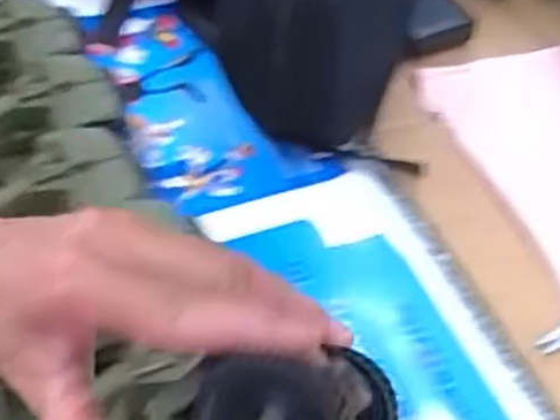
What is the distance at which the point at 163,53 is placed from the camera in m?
0.76

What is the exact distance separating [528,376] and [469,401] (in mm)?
46

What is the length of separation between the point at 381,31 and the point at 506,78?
0.17 m

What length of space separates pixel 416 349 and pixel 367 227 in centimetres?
11.1

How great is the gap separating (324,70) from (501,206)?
0.17 m

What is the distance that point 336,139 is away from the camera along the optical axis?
2.254 ft

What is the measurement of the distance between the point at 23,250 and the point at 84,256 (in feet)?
0.08

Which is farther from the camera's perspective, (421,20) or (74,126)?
(421,20)

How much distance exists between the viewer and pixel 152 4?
803 millimetres

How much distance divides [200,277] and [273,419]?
0.05m

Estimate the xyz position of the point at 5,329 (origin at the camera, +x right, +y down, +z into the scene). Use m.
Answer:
(-0.087, 0.038, 0.281)

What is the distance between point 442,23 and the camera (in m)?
0.78

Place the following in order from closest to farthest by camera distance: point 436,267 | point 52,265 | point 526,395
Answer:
point 52,265
point 526,395
point 436,267

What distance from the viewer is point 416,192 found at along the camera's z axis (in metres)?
0.68

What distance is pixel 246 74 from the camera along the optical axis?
2.312 ft

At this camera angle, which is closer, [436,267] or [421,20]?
[436,267]

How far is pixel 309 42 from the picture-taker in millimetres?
661

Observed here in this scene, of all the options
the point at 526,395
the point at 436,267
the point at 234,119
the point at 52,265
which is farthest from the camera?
the point at 234,119

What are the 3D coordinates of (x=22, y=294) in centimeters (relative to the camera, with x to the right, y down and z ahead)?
(-8.0, 2.6, 27.5)

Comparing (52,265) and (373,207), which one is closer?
(52,265)

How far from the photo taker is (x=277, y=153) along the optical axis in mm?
700

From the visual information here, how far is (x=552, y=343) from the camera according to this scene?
23.13 inches

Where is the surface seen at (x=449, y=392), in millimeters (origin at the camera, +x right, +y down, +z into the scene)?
(107, 116, 565)
